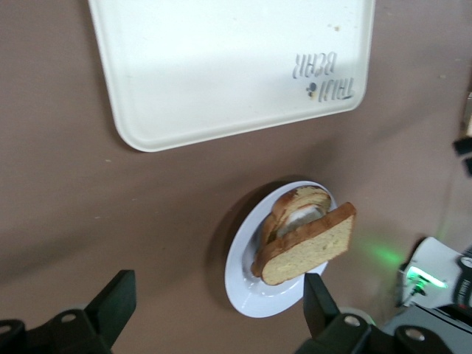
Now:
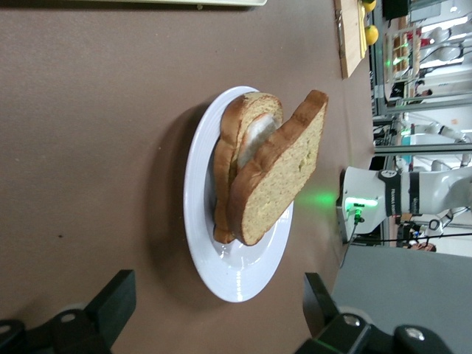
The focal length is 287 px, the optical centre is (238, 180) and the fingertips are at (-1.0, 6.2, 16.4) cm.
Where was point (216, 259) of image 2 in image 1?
[242, 285]
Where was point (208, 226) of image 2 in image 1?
[247, 261]
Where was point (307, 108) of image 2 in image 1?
[336, 215]
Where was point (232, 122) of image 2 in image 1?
[279, 209]
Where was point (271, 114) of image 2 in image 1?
[315, 206]
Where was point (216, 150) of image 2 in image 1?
[266, 220]
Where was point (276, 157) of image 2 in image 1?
[295, 244]
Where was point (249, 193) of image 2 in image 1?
[269, 259]
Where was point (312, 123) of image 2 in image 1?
[336, 226]
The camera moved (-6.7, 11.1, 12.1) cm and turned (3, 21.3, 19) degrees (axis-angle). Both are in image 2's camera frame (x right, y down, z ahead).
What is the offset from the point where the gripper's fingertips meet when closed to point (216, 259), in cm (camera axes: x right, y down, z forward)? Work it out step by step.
Match in image 1: (242, 285)
Lens distortion: small
Without the rotation = (242, 285) rotated by (-3, -21.3, -19) degrees = (172, 318)
Shift in y = 318 - 259 = 59 px
Pixels from centre = 318 - 180 = 138 px
Depth = (focal length * move down - pixels from centre * move ahead) / shift = (287 * 11.1 - 138 * 12.1) / 59 = (3185.7 - 1669.8) / 59 = 1515.9 / 59 = 25.7 cm
Right of the camera = (x - centre x) * depth / focal length = (216 - 238) * 25.7 / 287 = -2.0 cm
Down from the camera = (y - centre y) * depth / focal length = (259 - 180) * 25.7 / 287 = 7.1 cm
Offset = (right, down, depth) - fingertips = (-2.0, 7.1, 25.7) - (-1.0, 6.2, 16.4) = (-1.0, 0.9, 9.3) cm
Between the fingers? no
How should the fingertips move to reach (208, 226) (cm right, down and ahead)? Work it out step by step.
Match in image 1: (247, 261)
Lens distortion: small
Without the rotation = (247, 261) rotated by (-3, -21.3, -19) degrees = (169, 292)
Shift in y = 292 - 226 = 66 px
Pixels from centre = 292 - 180 = 112 px
Depth = (focal length * move down - pixels from centre * move ahead) / shift = (287 * 11.1 - 112 * 12.1) / 66 = (3185.7 - 1355.2) / 66 = 1830.5 / 66 = 27.7 cm
Right of the camera = (x - centre x) * depth / focal length = (208 - 238) * 27.7 / 287 = -2.9 cm
Down from the camera = (y - centre y) * depth / focal length = (226 - 180) * 27.7 / 287 = 4.4 cm
Offset = (right, down, depth) - fingertips = (-2.9, 4.4, 27.7) - (-1.0, 6.2, 16.4) = (-1.9, -1.8, 11.3) cm
Between the fingers? no
